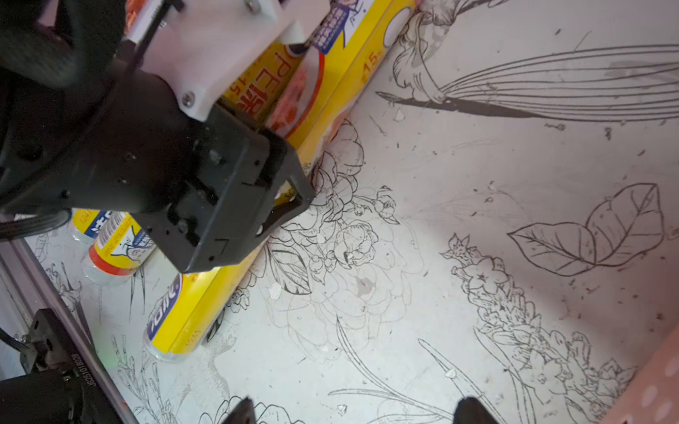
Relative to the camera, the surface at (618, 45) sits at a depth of 161 millimetres.
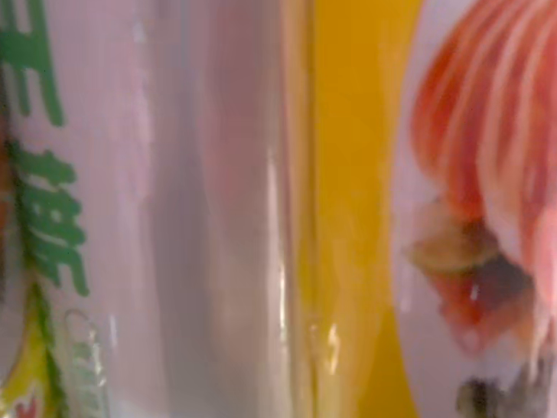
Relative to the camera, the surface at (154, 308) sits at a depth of 87 millimetres.
